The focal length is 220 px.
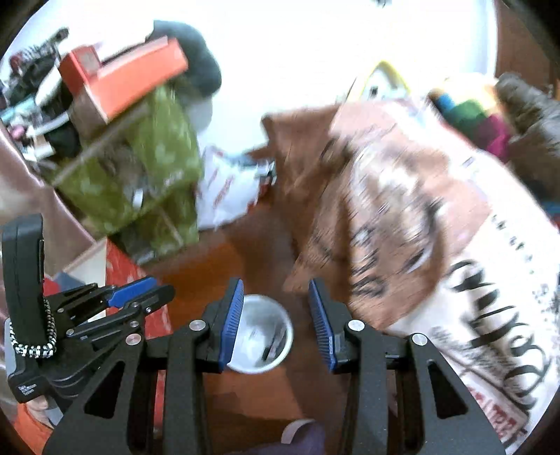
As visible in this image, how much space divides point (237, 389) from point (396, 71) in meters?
1.677

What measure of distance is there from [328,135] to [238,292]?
26.4 cm

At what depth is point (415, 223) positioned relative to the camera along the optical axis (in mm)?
222

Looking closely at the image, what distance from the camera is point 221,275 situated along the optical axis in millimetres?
756

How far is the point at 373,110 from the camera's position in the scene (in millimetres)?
304

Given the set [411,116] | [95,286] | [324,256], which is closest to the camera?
[95,286]

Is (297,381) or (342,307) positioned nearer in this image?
(342,307)

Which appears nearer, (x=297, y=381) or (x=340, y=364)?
(x=340, y=364)

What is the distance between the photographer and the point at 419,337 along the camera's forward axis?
0.064 m

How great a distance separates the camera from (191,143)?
0.527 m

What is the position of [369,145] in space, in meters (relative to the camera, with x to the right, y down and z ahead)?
(0.125, -0.112, 0.245)

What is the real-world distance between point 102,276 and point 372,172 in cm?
62.5

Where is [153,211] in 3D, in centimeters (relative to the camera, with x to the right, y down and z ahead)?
(-41.4, -7.2, 66.3)

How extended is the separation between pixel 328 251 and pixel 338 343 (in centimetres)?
22.2

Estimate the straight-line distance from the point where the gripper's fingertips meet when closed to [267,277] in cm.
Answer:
61.0

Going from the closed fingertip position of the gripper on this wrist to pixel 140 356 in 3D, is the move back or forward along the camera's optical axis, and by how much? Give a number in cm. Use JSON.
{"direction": "back", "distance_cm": 7.3}

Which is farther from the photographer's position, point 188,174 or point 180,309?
point 180,309

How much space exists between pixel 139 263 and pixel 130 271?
0.290 m

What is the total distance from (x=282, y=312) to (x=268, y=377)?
25.2 centimetres

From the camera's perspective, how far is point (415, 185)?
23.7 centimetres

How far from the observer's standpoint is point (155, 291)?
161 mm

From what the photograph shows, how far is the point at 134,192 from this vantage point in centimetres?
51.8

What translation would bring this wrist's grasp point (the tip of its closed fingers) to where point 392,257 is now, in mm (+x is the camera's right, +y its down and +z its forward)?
(146, -5, 108)

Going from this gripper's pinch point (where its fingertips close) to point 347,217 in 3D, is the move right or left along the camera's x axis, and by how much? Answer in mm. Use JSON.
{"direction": "right", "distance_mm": 89}

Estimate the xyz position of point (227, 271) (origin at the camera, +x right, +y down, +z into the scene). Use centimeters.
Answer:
(-16.6, 14.2, 76.4)

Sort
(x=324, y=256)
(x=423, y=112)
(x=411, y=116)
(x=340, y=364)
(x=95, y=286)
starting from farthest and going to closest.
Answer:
(x=423, y=112) > (x=411, y=116) > (x=324, y=256) > (x=95, y=286) > (x=340, y=364)

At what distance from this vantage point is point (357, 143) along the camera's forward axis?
248mm
